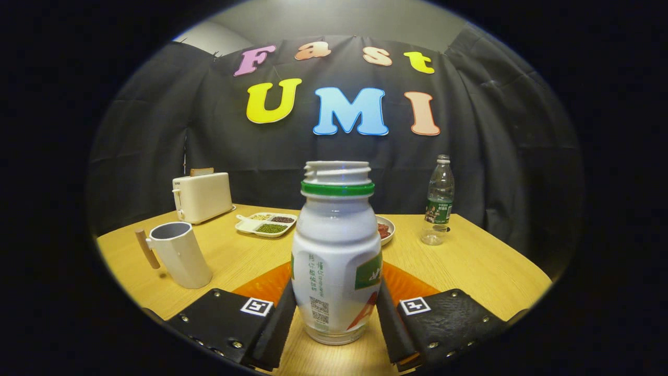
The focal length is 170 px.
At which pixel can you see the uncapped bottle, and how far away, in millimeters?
(336, 250), 77 millimeters

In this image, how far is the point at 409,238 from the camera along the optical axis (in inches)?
14.98

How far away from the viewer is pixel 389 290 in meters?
0.089

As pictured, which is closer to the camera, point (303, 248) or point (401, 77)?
point (303, 248)

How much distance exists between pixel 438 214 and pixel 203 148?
1.250m

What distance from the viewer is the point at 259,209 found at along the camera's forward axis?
0.613 m

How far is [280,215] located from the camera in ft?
1.685

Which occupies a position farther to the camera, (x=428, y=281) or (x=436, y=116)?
(x=436, y=116)

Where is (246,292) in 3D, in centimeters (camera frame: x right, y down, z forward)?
(-5.7, 7.0, 7.8)

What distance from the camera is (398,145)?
71.5 cm

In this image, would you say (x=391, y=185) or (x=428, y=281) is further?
(x=391, y=185)

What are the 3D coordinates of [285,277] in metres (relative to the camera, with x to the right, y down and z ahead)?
(-0.039, 0.068, 0.106)

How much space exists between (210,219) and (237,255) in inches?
12.18

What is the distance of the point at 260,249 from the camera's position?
307 millimetres

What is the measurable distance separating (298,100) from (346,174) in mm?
861

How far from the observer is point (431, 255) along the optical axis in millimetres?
289

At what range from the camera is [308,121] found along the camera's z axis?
732 mm

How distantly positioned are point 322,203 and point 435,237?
0.354 meters
